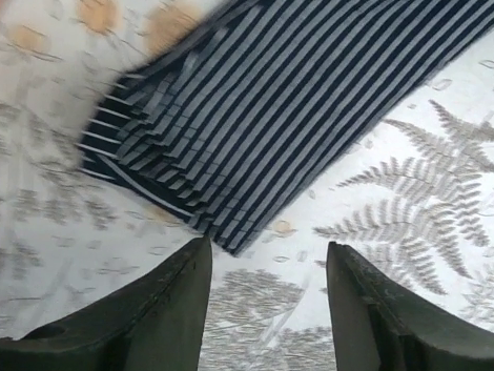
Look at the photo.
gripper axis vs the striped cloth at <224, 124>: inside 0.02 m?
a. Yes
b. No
b
